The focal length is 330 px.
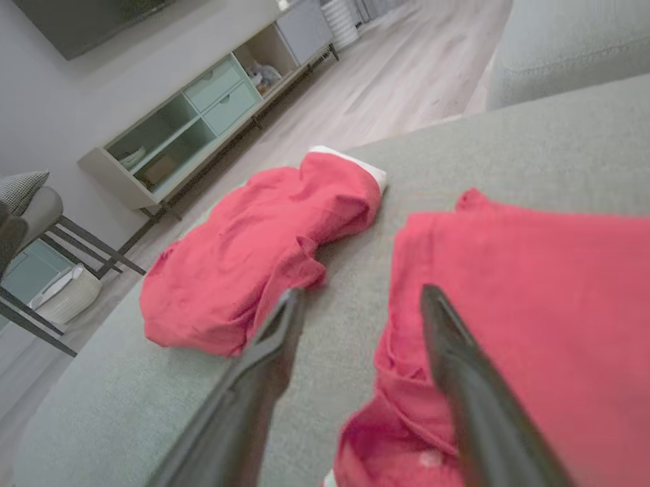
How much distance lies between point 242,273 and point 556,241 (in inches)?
7.40

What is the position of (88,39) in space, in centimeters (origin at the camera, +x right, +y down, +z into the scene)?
(-121.7, -105.1, 186.2)

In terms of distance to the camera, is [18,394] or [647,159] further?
[18,394]

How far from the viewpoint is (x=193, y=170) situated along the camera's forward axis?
200.2cm

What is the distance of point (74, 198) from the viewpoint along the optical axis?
6.221 ft

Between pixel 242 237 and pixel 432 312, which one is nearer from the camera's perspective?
pixel 432 312

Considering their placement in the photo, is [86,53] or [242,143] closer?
[86,53]

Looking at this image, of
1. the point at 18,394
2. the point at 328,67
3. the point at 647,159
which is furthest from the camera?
the point at 328,67

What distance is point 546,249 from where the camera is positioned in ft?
0.329

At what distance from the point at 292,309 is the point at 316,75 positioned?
10.162ft

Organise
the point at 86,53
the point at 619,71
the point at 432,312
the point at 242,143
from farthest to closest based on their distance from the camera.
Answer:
the point at 242,143 > the point at 86,53 > the point at 619,71 > the point at 432,312

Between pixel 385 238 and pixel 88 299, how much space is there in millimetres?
1911

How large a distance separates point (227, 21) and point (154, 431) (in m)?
2.860

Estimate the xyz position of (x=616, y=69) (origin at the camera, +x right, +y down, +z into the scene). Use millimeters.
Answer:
(315, -191, 336)

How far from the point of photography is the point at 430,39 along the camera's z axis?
193.9 cm

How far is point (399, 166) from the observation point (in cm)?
29.0

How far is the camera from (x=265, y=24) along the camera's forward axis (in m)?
2.340

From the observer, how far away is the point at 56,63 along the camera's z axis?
184.5cm

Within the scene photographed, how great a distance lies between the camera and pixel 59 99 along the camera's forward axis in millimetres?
1858

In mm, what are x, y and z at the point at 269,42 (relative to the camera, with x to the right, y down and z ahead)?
(-381, -1409, 2485)

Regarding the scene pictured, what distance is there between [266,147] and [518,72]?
1.814 metres

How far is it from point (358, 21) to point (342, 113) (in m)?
2.370

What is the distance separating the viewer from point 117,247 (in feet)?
6.642
